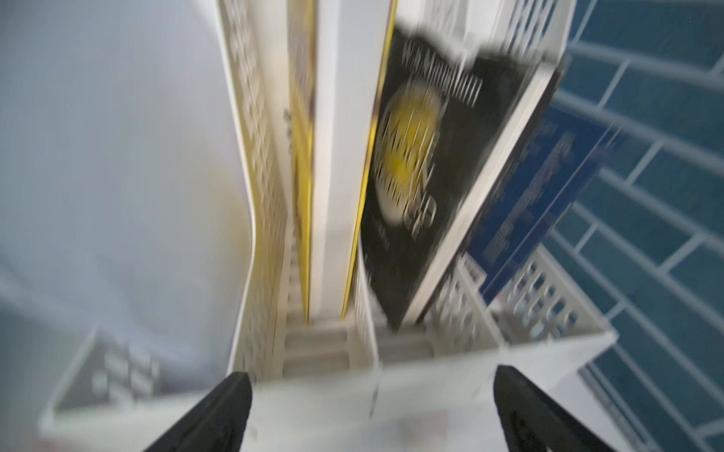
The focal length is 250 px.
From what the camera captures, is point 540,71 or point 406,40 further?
point 406,40

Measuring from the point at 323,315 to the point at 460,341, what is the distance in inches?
4.84

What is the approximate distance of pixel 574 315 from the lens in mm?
198

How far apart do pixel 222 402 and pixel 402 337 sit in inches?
7.61

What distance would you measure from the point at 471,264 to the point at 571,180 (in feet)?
0.367

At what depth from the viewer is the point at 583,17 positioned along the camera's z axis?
255 millimetres

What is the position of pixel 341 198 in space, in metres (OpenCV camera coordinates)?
(-0.014, -0.020, 0.161)

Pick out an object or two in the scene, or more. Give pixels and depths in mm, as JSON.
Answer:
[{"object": "white perforated book rack", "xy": [549, 301], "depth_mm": 212}]

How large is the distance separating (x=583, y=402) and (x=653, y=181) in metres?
0.191

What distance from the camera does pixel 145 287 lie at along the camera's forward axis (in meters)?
0.113

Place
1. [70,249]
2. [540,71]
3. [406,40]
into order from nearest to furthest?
[70,249], [540,71], [406,40]

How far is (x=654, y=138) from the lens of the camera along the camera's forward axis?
214 millimetres

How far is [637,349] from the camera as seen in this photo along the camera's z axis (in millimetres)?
238

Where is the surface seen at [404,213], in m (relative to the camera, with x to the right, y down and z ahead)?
(0.035, -0.015, 0.214)

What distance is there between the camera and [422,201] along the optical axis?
0.635ft

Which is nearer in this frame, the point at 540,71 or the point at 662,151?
the point at 540,71

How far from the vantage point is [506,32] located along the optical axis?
0.728 ft

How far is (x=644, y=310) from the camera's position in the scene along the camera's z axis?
23.1 centimetres
